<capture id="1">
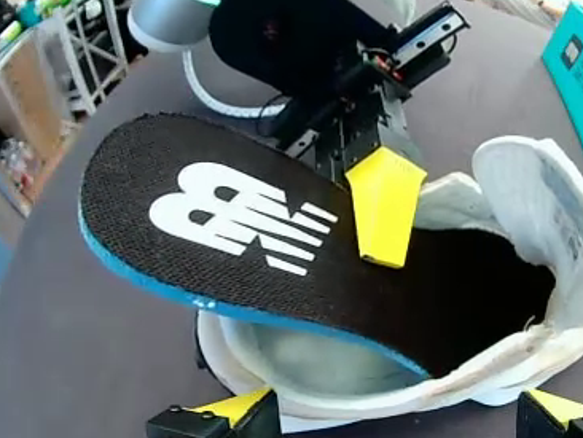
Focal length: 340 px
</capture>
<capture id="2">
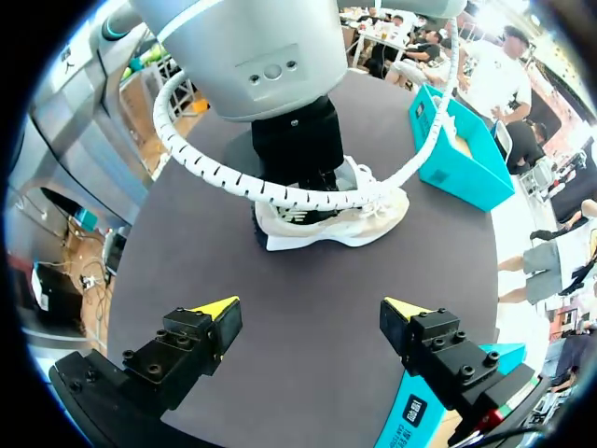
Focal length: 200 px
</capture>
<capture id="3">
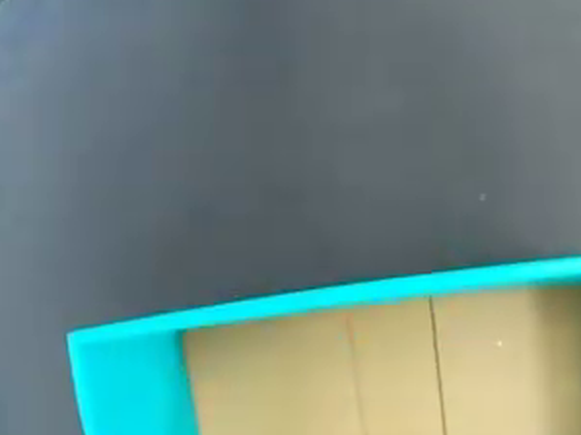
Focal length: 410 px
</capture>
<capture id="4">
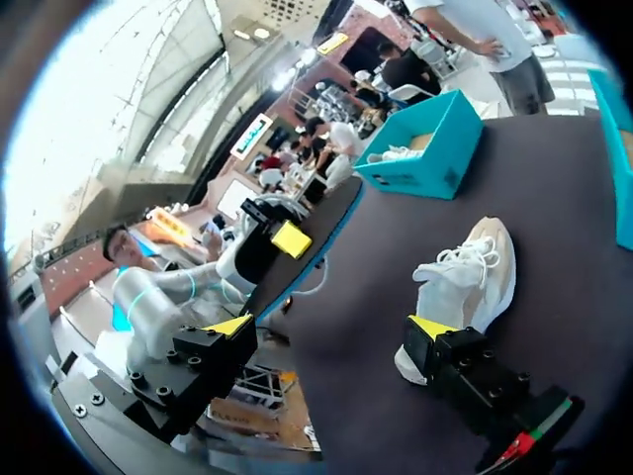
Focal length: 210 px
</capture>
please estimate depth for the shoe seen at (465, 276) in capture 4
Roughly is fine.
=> That's 198 mm.
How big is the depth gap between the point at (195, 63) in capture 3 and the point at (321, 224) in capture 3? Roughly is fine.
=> It's 67 mm deeper.
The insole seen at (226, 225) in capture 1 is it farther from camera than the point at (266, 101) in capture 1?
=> No
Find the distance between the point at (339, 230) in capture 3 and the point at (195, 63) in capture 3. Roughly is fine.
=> Looks like 235 mm.
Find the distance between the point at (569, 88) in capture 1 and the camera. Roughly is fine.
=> The depth is 346 mm.
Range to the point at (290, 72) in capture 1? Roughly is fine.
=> Estimated at 164 mm.
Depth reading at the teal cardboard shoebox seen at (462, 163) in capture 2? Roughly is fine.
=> That's 342 mm.
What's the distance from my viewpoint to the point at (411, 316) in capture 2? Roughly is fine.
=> Around 77 mm.
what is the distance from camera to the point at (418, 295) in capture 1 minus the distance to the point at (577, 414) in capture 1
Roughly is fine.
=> The point at (418, 295) in capture 1 is 60 mm farther back.
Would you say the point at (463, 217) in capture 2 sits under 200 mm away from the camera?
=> No
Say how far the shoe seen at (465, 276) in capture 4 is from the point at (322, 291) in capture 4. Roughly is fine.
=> I'd say 557 mm.
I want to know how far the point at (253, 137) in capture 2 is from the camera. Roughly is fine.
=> I'd say 126 mm.
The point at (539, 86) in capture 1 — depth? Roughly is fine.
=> 381 mm, roughly.
